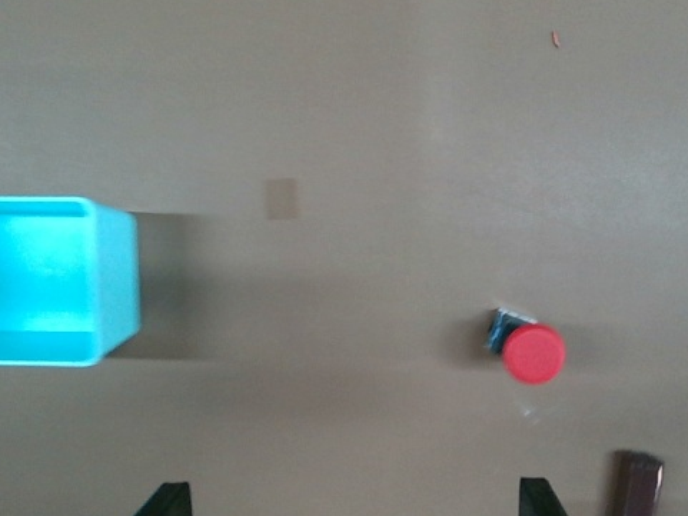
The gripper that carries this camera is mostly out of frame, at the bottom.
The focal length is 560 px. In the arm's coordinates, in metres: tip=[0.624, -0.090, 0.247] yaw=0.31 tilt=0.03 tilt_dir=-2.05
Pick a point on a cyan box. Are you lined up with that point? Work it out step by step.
Cyan box: at (26, 283)
Where the gripper would land: (386, 329)
Error right in the picture ≈ -0.274 m
Error up in the picture ≈ 0.039 m
Picture right, in the arm's axes = (cos(yaw), sin(yaw)) = (cos(0.31), sin(0.31)) = (0.952, 0.305)
Picture up, in the arm's axes = (-sin(yaw), cos(yaw)) = (-0.305, 0.952)
Move = error right × picture right + error up × picture up = -0.274 × (0.952, 0.305) + 0.039 × (-0.305, 0.952) = (-0.273, -0.046) m
New position = tip + move = (0.624, -0.090) + (-0.273, -0.046) = (0.351, -0.136) m
Distance to move = √((-0.273)² + (-0.046)²) = 0.277 m
Lined up (within 0.02 m)? 0.277 ≥ 0.02, so no
